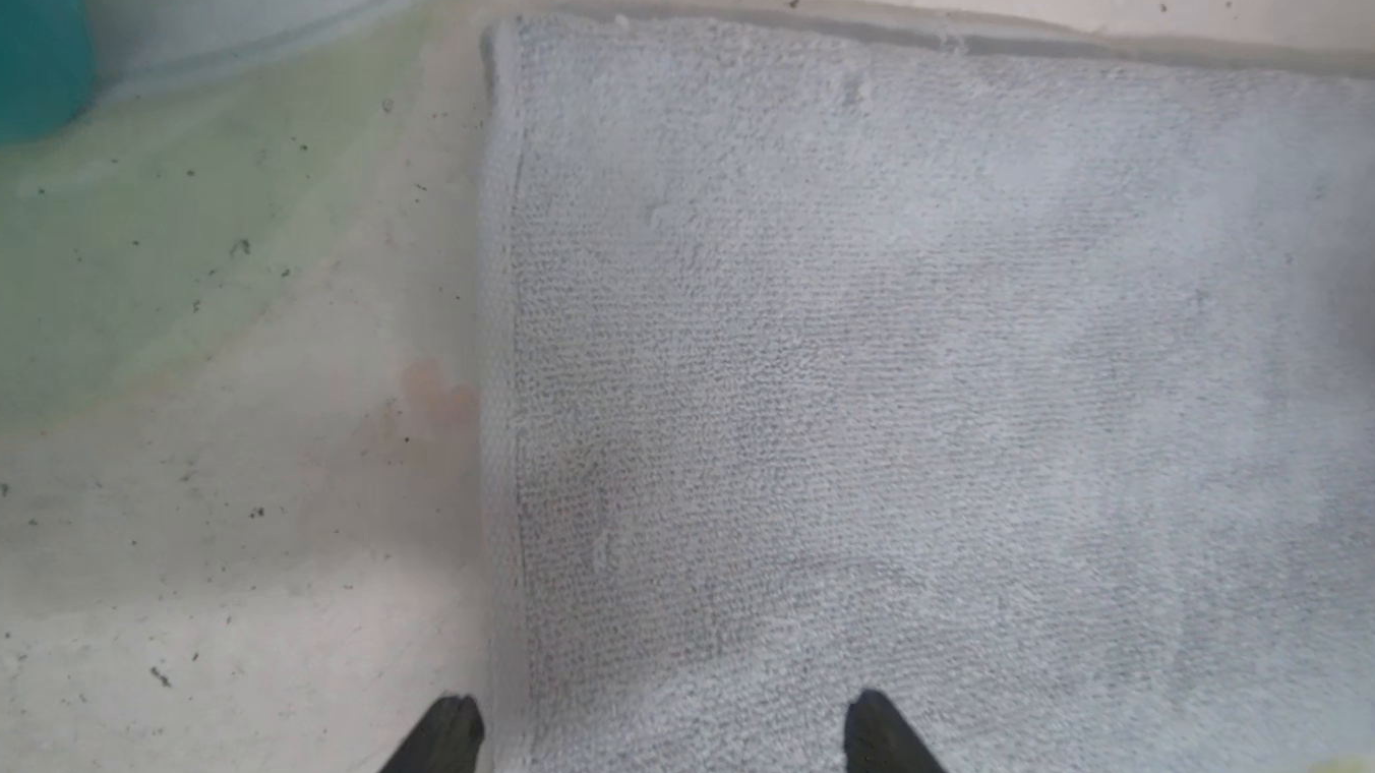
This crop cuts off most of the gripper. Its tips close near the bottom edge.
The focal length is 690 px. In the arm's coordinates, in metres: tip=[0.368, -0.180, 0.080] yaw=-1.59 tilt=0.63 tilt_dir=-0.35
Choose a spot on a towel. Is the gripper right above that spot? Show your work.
Towel: pixel (978, 394)
Spot straight below the gripper: (605, 646)
Gap right in the image ~ 0.084 m
Gap up in the image ~ 0.048 m
Image right, in the arm's axes = (cos(yaw), sin(yaw)) = (cos(-1.59), sin(-1.59)) = (-0.019, -1.000)
Image up, in the arm's axes = (-sin(yaw), cos(yaw)) = (1.000, -0.019)
Move = gap right * image right + gap up * image up = 0.084 * (-0.019, -1.000) + 0.048 * (1.000, -0.019) = (0.046, -0.085) m
New position = tip + move = (0.368, -0.180) + (0.046, -0.085) = (0.414, -0.265) m
Distance to move = sqrt(0.046**2 + (-0.085)**2) = 0.097 m
Lined up (within 0.02 m)? 0.097 >= 0.02, so no
